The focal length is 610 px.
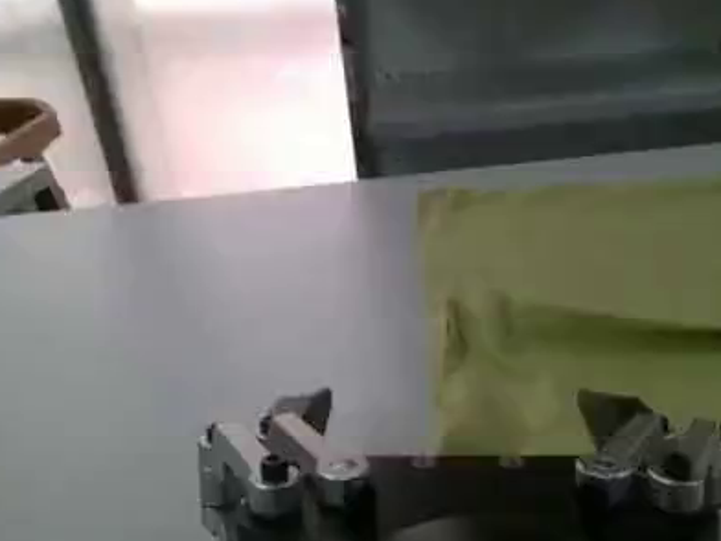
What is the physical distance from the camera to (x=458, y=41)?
53.09 inches

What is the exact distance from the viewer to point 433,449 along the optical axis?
23.1cm

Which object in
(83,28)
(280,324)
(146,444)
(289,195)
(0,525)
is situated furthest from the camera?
(83,28)

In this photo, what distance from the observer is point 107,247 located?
0.47 metres

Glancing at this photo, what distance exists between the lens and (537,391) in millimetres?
252

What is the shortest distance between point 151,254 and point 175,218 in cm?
7.5

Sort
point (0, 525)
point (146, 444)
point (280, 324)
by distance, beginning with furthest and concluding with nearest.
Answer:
point (280, 324) > point (146, 444) > point (0, 525)

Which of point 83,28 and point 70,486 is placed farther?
point 83,28

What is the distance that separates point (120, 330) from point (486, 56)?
1217mm

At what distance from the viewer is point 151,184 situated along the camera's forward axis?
5.772 ft

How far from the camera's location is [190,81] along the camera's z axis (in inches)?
64.09

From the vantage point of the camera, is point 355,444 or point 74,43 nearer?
point 355,444

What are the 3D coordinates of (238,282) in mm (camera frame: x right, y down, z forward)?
(-75, 7, 387)

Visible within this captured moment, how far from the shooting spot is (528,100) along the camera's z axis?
1.08 m

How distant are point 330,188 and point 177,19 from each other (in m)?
1.25

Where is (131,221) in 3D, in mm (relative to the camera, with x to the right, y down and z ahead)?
(-186, -40, 516)

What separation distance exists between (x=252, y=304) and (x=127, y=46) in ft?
4.86

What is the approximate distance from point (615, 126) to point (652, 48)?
0.645 ft

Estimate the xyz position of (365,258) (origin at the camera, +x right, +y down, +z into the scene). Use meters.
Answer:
(0.004, -0.008, 0.398)

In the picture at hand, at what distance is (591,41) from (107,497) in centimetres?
141.1

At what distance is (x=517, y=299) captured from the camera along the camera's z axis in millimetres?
321

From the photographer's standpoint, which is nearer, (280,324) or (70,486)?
(70,486)

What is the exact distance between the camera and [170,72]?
1.62 meters
